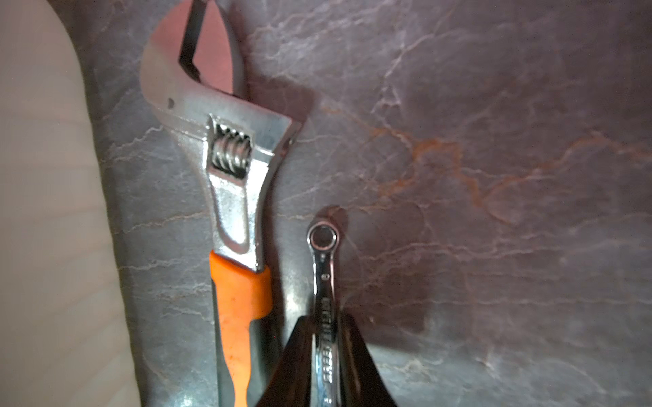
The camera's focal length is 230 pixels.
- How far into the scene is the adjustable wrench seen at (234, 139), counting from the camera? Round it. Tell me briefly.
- Roughly 8 cm from the viewpoint.
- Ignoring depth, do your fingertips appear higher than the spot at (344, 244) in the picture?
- No.
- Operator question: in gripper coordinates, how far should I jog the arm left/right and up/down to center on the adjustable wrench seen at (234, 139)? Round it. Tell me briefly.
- Move 3 cm left and 7 cm up.
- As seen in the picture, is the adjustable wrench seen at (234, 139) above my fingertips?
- Yes.
